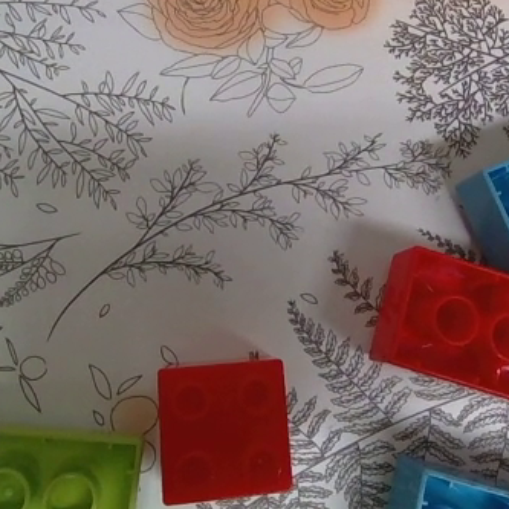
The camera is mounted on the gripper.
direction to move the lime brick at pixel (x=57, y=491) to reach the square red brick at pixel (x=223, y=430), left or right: right
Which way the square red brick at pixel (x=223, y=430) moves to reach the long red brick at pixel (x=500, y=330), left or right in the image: right.
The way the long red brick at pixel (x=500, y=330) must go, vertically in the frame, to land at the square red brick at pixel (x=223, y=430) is down.
